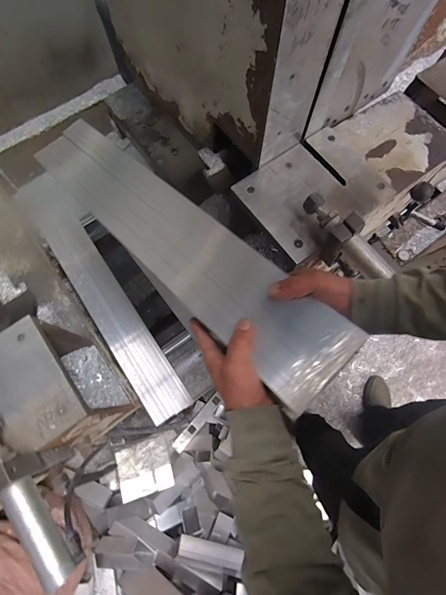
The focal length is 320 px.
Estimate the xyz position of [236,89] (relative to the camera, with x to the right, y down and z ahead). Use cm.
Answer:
(2.0, -31.3, 47.4)

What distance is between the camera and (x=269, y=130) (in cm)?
48.9

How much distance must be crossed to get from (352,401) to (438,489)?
1106mm

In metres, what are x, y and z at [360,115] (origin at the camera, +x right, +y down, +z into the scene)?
(0.272, -0.359, 0.622)

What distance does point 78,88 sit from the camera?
4.583 feet

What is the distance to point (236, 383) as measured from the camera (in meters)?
0.37

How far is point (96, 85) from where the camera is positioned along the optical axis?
139.5cm

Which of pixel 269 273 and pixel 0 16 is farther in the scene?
pixel 0 16

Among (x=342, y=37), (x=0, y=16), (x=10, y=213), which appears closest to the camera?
(x=342, y=37)

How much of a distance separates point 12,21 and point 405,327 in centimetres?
161.6

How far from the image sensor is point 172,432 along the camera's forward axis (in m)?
1.07

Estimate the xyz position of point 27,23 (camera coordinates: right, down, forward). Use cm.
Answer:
(-71.5, -100.2, 115.3)

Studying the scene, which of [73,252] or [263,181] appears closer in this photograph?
[263,181]

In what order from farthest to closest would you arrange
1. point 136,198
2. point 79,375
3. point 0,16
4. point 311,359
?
point 0,16 > point 79,375 > point 136,198 > point 311,359

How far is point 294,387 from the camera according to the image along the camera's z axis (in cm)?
36.5

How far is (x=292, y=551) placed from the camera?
31.2cm

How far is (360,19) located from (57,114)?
139.8cm

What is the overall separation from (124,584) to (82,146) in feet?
3.63

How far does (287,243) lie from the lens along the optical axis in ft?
1.72

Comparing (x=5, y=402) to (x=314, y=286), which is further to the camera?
(x=5, y=402)

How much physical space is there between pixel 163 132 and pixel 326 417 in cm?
119.8

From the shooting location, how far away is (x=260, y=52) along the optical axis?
0.39m

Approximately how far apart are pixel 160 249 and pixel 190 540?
0.88 meters
